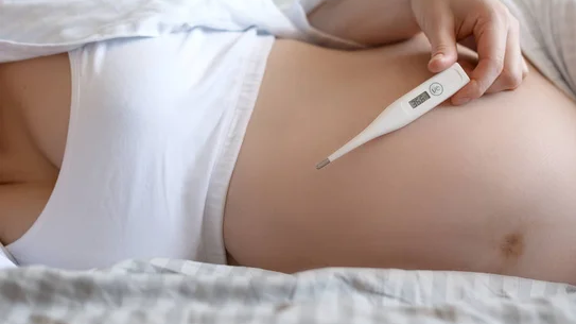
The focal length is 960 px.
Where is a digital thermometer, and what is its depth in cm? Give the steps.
Pixel: (407, 108)
Edges: (316, 168), (464, 71)
Apparent size = √((464 − 316)² + (168 − 71)²) = 177 px
Real size ≈ 12.7 cm
Distance = focal length × real size ÷ apparent size = 960 × 12.7 ÷ 177 = 68.9 cm
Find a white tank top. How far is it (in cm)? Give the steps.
Pixel: (144, 149)
Edges: (70, 268), (219, 32)
Apparent size = √((219 − 70)² + (268 − 32)²) = 279 px
Real size ≈ 20.6 cm
Distance = focal length × real size ÷ apparent size = 960 × 20.6 ÷ 279 = 70.9 cm
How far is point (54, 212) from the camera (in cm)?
70.8
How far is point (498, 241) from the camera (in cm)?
70.0
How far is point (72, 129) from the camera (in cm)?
70.2
